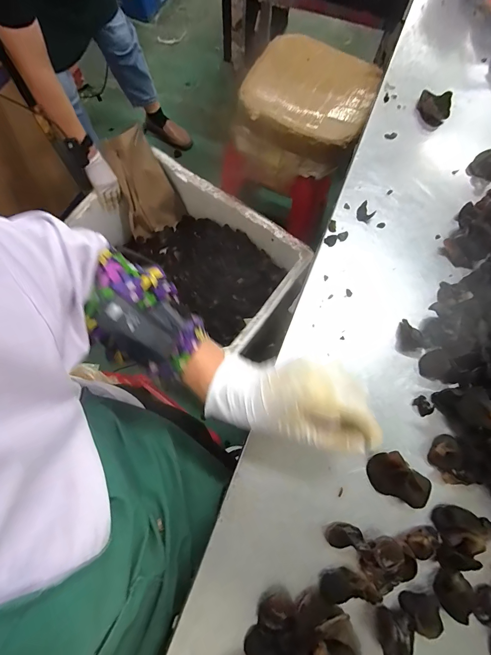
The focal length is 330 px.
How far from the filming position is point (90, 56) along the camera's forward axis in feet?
4.730

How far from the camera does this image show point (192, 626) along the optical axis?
0.308 m

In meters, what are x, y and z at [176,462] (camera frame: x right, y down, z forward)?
(-0.083, 0.163, 0.393)

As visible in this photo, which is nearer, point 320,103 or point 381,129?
point 381,129

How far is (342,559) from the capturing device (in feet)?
1.079

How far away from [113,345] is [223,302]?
2.373ft

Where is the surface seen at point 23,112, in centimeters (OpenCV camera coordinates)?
(-64.0, -61.9, 94.1)

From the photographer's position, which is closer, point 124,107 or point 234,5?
point 234,5

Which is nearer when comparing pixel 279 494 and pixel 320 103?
pixel 279 494

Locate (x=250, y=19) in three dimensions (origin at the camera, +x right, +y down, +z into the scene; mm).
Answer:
(22, -1258, 1333)

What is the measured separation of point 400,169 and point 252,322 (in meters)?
0.517

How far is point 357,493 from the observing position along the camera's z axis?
13.77 inches

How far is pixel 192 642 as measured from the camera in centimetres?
30.6

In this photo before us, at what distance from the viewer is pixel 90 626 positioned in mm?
234

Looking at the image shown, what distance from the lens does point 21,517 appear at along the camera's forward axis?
183 millimetres

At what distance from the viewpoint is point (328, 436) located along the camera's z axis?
0.285m

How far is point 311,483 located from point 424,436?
141mm

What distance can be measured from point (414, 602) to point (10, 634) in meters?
0.337

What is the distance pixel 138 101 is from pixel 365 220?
1383 mm

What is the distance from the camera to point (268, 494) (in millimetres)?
346

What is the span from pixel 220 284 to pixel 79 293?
2.512 feet

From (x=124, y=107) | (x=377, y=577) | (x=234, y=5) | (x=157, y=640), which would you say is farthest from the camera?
(x=124, y=107)

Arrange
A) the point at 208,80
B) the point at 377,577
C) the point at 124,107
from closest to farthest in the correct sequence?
the point at 377,577 < the point at 124,107 < the point at 208,80
